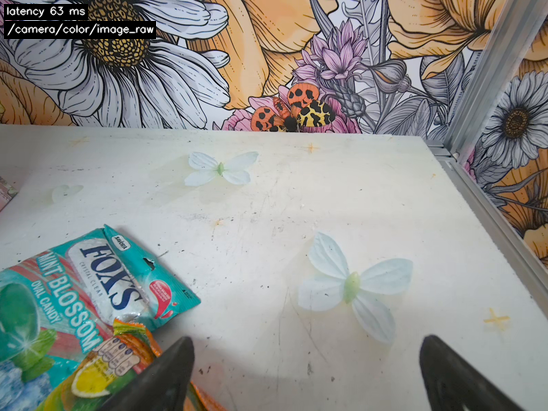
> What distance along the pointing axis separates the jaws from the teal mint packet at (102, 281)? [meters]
0.080
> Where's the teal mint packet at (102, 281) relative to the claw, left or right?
left
